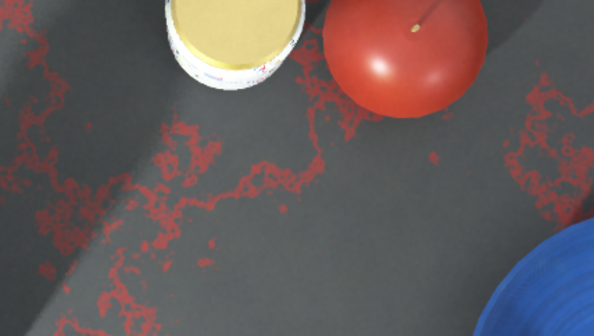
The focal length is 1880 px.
From the lens, the jar near (233, 13) is about 80 cm away.
From where the picture was taken, the spot at pixel (515, 301) is about 90 cm away.
As the crow flies, the spot at pixel (515, 301) to the jar near (233, 13) is 21 cm.
Looking through the camera, the spot at pixel (211, 49) is about 80 cm away.
The spot at pixel (365, 102) sits 87 cm from the camera.
